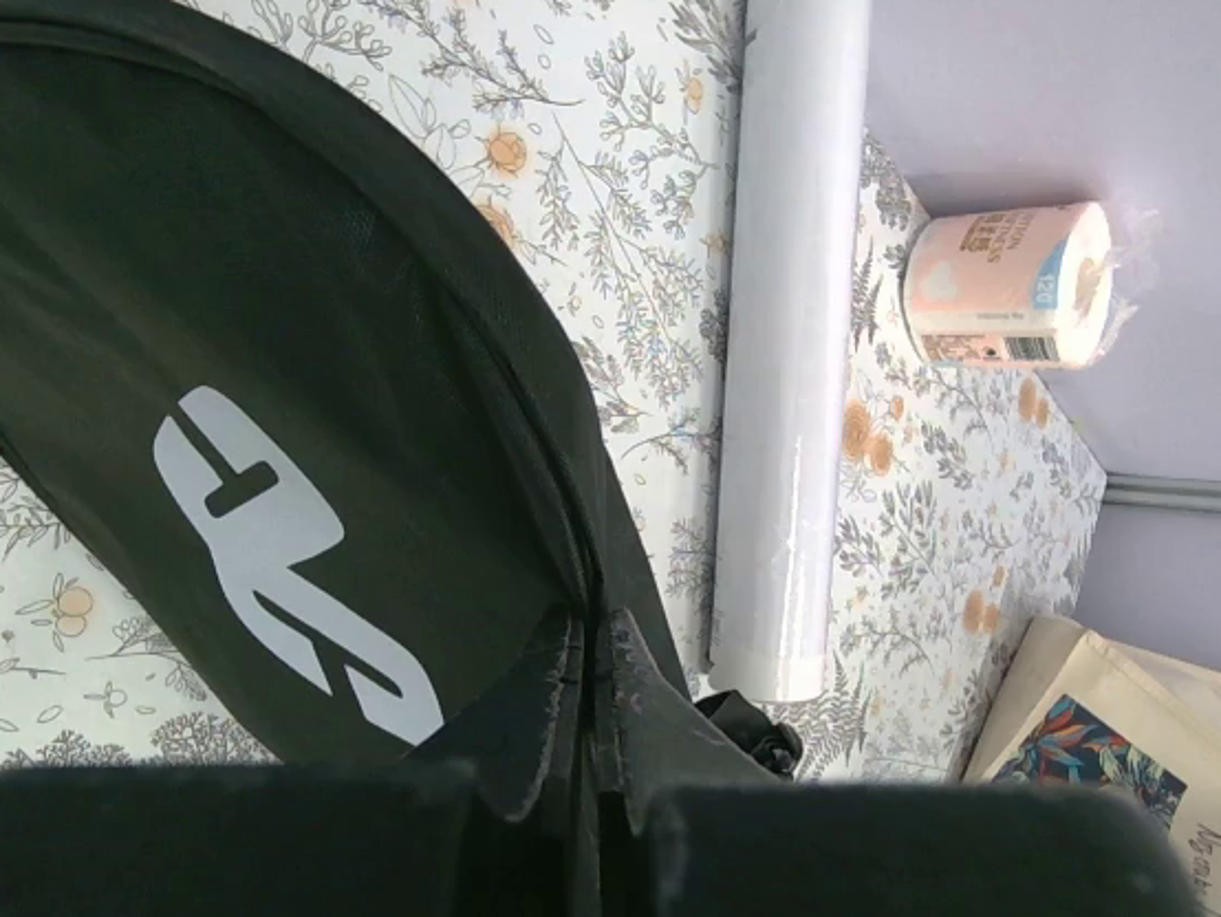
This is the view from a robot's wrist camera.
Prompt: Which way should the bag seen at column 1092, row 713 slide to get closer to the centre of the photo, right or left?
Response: left

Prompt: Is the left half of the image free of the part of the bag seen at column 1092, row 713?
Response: yes

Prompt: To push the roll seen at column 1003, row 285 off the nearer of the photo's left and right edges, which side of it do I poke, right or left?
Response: left

